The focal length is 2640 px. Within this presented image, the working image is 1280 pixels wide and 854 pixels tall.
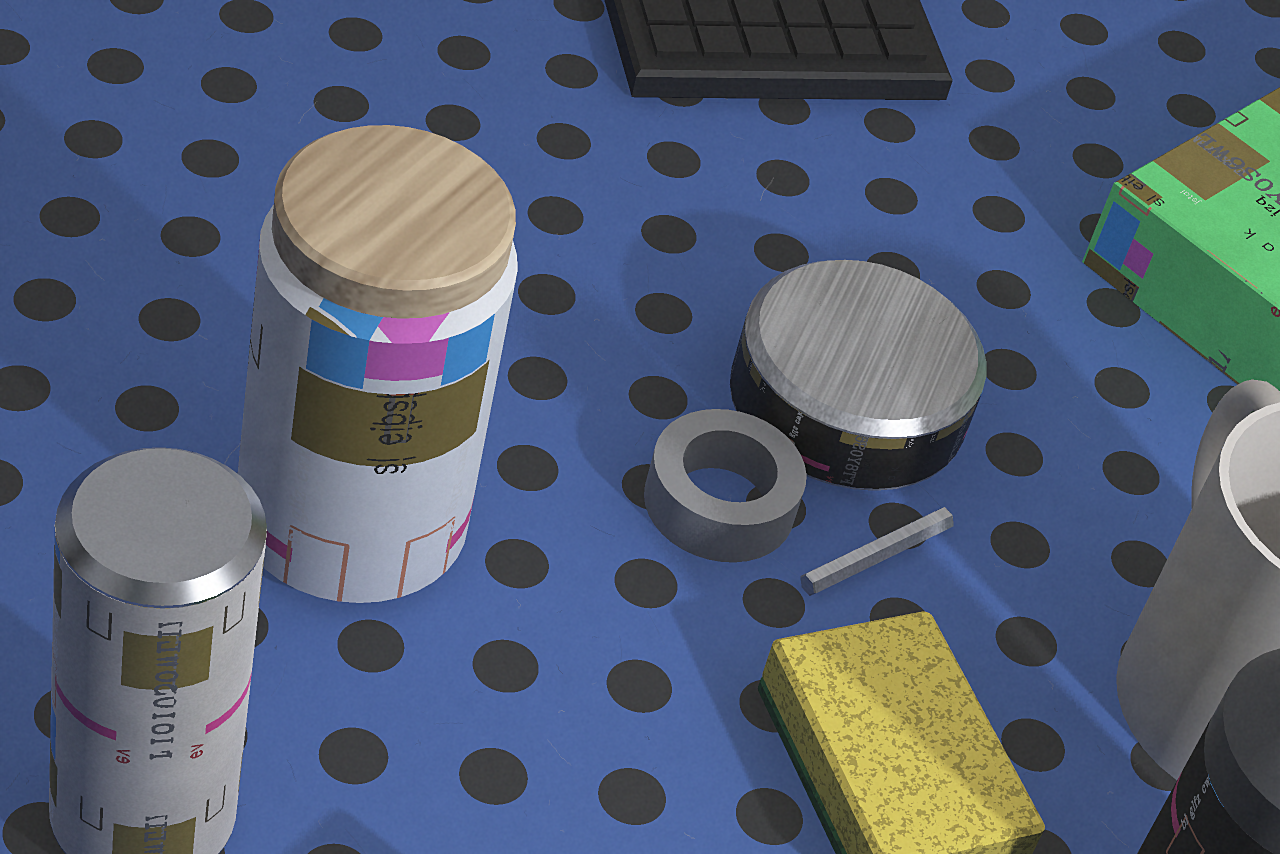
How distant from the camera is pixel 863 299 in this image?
918mm

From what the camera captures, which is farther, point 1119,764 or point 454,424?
point 1119,764

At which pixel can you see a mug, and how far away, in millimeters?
(1211, 583), 796 millimeters

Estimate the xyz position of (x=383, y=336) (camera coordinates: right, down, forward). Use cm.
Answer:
(-7.2, -2.5, 74.2)

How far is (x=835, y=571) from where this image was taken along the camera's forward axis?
867 mm

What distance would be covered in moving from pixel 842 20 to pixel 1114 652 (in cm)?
30.8

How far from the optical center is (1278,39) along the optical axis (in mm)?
1129

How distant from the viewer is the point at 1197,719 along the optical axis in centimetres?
82.2

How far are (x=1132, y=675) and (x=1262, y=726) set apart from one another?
0.483 ft

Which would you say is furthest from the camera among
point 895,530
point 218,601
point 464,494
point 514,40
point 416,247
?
point 514,40

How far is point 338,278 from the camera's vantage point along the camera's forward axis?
0.732 meters

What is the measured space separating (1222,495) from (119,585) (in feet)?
1.084

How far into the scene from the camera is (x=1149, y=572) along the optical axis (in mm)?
901

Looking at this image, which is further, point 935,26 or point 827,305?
point 935,26

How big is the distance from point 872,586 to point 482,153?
23.6 centimetres

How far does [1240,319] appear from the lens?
95.9 cm

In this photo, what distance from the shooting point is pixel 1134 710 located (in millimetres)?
848

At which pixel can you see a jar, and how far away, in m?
(375, 358), 0.746 m

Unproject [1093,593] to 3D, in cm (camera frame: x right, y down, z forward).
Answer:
(15.3, 5.6, 89.0)
